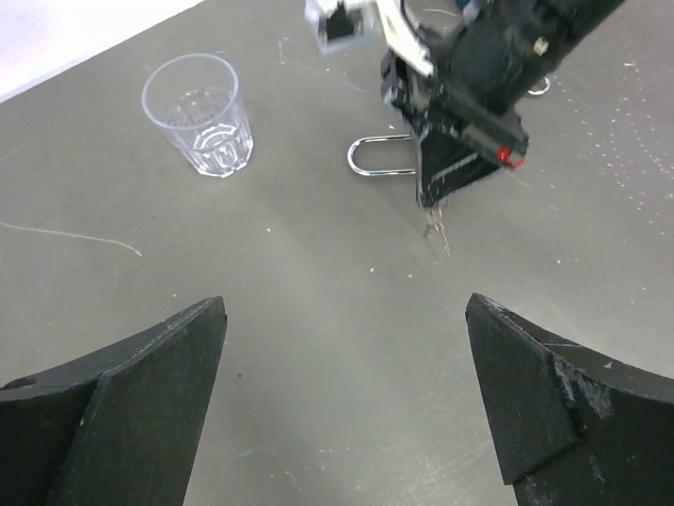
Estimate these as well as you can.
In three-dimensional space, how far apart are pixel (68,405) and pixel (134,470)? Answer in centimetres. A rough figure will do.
3cm
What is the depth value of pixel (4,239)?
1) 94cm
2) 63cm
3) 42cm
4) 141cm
3)
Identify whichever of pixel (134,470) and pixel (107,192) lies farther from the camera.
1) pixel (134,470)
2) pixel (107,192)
2)
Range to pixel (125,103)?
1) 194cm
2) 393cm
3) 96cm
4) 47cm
4)
